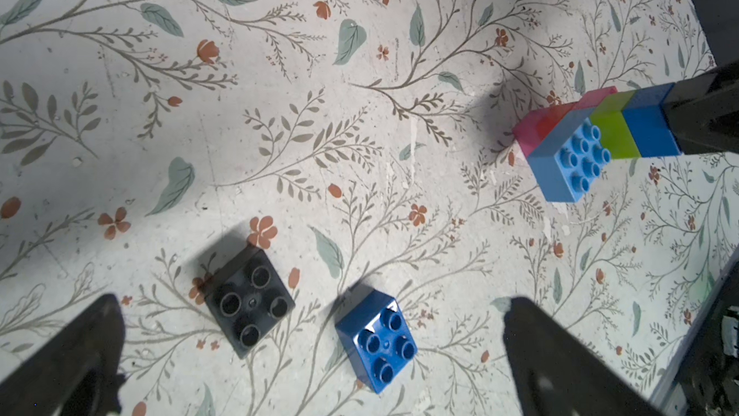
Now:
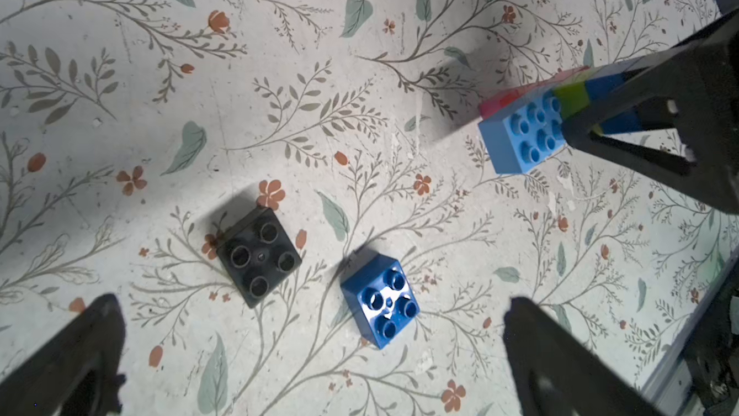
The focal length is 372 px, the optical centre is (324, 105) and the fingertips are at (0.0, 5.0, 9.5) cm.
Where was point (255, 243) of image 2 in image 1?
[246, 288]
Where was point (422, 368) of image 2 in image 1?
[420, 409]
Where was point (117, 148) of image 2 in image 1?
[99, 189]
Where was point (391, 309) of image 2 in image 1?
[388, 350]
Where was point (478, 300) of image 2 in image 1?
[476, 333]
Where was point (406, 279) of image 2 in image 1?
[403, 317]
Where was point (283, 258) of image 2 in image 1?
[275, 303]
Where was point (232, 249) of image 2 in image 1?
[222, 297]
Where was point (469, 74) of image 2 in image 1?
[463, 99]
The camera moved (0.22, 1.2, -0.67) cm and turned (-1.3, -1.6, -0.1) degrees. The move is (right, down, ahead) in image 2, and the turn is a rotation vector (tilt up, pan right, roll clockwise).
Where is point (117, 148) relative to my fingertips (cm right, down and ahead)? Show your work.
Match in image 1: (99, 189)
Lens distortion: small, but non-square pixels can throw off triangulation
Depth by eye ≈ 17.5 cm
Right of the camera = (x − centre x) × depth ÷ focal length = (117 − 324) × 17.5 ÷ 372 = -9.7 cm
Down from the camera = (y − centre y) × depth ÷ focal length = (148 − 105) × 17.5 ÷ 372 = 2.0 cm
From the fingertips = (right, down, depth) − fingertips = (-9.7, 2.0, 17.5) − (0.0, 5.0, 9.5) = (-9.7, -3.0, 8.0) cm
Between the fingers? no
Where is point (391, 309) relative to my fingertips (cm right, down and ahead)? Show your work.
Match in image 1: (388, 350)
Lens distortion: small
With the camera's turn undone = (388, 350) rotated by (1.3, 1.6, 0.1) degrees = (397, 339)
Shift in y = 339 − 309 = 30 px
Pixels from centre = 339 − 105 = 234 px
Depth = (focal length × move down − pixels from centre × move ahead) ÷ shift = (372 × 1.2 − 234 × (-0.67)) ÷ 30 = (446.4 − (-156.78)) ÷ 30 = 603.18 ÷ 30 = 20.1 cm
Right of the camera ≈ 3.6 cm
Down from the camera ≈ 10.3 cm
From the fingertips = (right, down, depth) − fingertips = (3.6, 10.3, 20.1) − (0.0, 5.0, 9.5) = (3.6, 5.3, 10.6) cm
Between the fingers? no
